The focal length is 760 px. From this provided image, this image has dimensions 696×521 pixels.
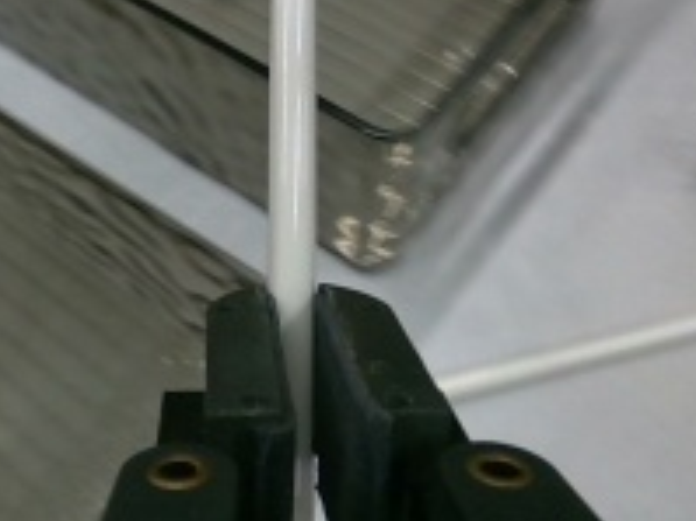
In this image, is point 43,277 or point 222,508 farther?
point 43,277

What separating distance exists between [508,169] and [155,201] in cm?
12.6

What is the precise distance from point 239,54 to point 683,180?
6.47 inches

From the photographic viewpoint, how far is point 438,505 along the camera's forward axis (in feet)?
0.218

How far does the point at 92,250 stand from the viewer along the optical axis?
0.791 feet

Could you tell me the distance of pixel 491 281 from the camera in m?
0.260

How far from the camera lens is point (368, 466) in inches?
2.84

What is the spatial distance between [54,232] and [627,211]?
197mm

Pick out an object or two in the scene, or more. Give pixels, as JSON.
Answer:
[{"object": "white chopstick", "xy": [292, 89]}]

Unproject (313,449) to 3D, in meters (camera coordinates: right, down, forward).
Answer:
(-0.005, 0.024, 0.095)

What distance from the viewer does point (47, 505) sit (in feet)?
0.705

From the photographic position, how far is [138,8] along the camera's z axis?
21.3 cm

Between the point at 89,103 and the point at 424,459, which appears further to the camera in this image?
the point at 89,103

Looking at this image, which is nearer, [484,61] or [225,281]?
[225,281]

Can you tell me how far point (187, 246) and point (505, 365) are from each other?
0.115 m

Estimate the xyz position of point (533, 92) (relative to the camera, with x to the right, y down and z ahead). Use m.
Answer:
(0.067, -0.062, 0.297)

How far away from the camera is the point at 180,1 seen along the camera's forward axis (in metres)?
0.314

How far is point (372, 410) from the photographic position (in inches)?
2.81
